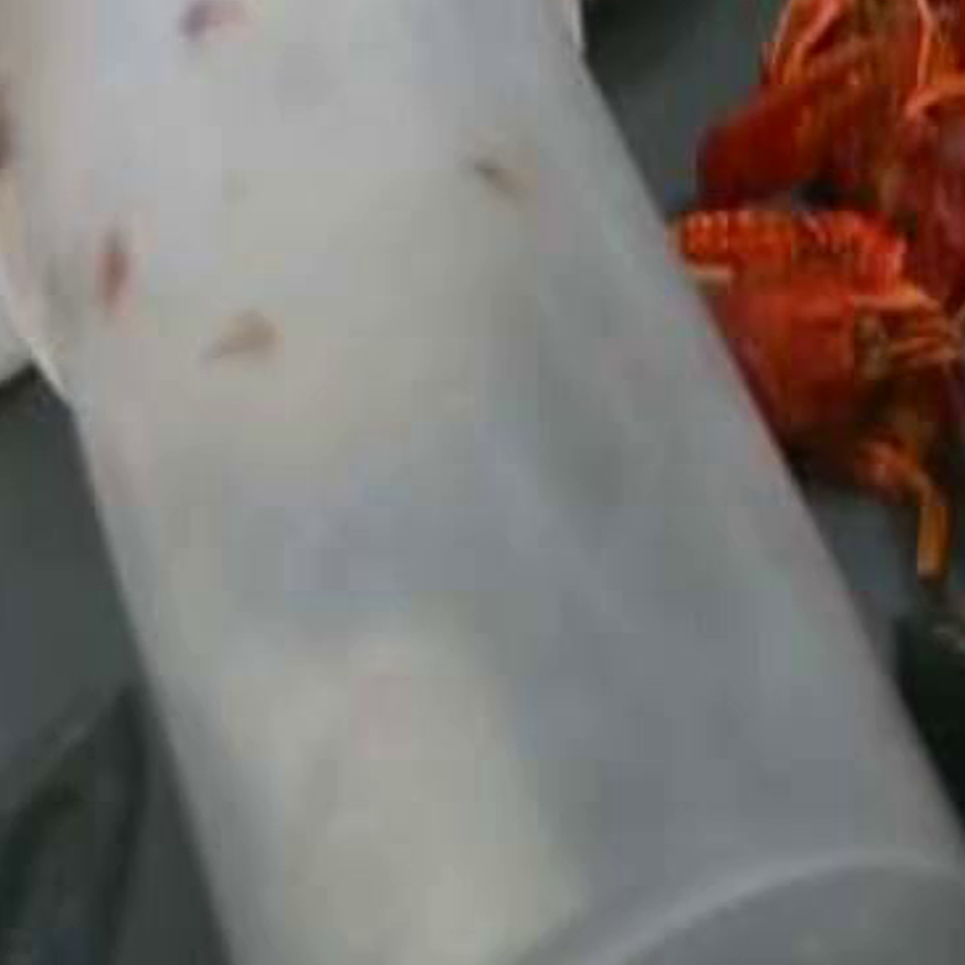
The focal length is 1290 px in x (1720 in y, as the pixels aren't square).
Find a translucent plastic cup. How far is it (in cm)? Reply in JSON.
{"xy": [465, 533], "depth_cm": 10.2}
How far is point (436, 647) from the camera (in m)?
0.099
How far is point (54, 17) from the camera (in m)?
0.158
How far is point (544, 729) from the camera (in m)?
0.093
